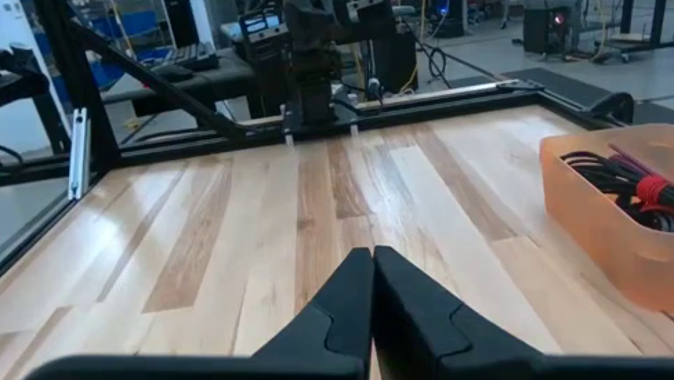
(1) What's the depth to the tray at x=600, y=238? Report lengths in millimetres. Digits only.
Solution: 343
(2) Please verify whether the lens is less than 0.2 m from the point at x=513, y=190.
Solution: no
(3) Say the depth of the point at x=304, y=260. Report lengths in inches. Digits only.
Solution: 16.4
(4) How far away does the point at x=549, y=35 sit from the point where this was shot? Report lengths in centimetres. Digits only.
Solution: 443.8
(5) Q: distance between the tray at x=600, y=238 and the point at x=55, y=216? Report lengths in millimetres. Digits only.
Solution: 617
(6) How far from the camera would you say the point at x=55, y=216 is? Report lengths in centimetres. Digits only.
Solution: 57.8
